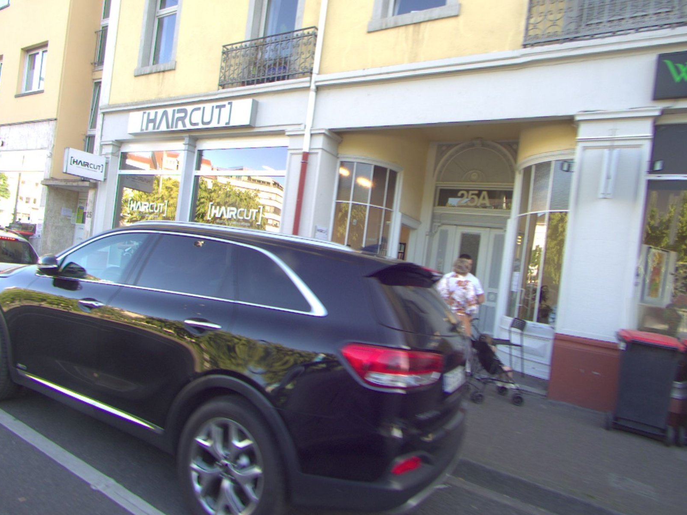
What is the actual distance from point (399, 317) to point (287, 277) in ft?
2.18

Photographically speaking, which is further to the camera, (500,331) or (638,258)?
(500,331)

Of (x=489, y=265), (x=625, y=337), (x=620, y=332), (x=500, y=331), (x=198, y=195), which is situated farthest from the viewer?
(x=198, y=195)

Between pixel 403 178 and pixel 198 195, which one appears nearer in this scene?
pixel 403 178

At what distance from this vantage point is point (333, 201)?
808cm

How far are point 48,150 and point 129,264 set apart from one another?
12.2 m

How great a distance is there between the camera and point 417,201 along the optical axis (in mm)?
9144

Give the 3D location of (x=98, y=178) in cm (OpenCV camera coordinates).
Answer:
(-626, -193, 1072)

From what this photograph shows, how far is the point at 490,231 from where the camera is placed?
9.07 m

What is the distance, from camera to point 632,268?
17.1 ft

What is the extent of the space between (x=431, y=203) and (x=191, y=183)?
5392 mm

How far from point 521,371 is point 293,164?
5115 mm

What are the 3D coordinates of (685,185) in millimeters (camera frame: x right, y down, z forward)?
(4106, -836, 5209)

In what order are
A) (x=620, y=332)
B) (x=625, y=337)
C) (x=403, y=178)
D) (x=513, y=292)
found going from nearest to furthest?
(x=625, y=337)
(x=620, y=332)
(x=513, y=292)
(x=403, y=178)

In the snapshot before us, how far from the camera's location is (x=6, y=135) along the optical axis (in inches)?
547

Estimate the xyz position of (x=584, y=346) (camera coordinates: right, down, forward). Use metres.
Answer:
(3.02, 1.07, 5.36)

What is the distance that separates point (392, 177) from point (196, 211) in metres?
4.62

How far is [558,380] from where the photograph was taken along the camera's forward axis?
5445mm

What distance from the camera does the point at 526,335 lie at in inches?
250

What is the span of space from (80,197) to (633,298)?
559 inches

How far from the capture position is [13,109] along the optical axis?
45.2ft

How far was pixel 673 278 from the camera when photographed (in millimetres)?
6376

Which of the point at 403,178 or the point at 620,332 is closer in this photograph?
the point at 620,332
